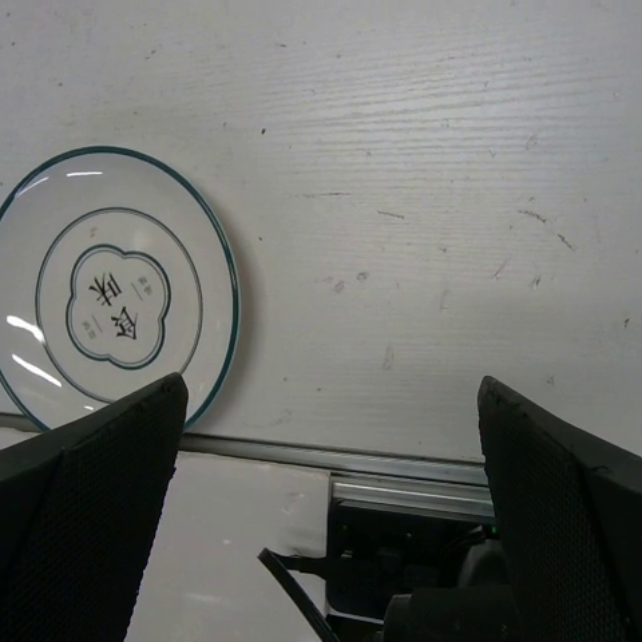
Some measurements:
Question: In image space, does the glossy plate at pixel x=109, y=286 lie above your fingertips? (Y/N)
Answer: Y

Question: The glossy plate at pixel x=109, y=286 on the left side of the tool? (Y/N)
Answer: Y

